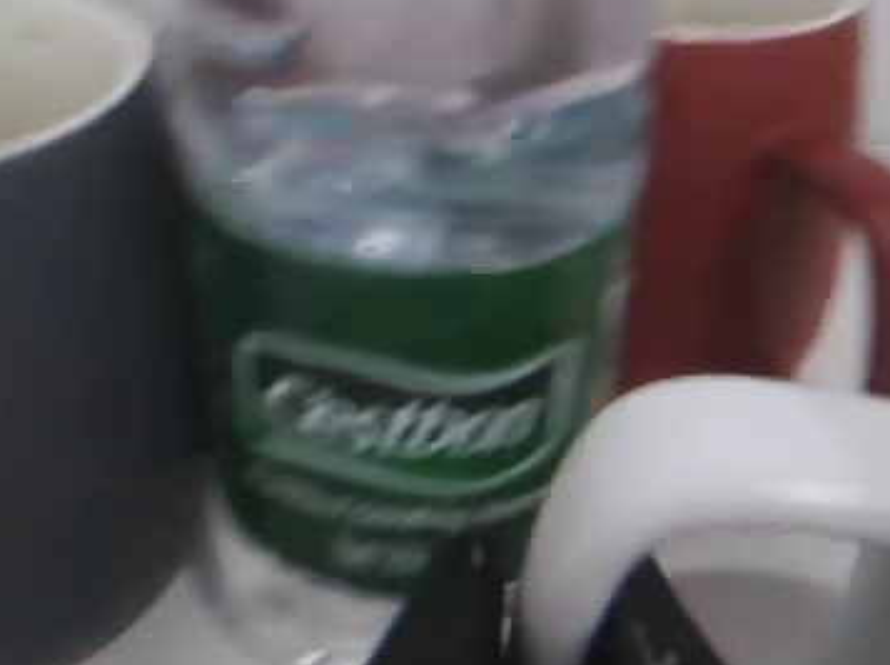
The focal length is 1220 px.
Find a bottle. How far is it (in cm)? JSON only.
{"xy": [407, 53], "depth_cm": 13.1}
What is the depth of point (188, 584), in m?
0.197
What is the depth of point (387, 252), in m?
0.140
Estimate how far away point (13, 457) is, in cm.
15.5
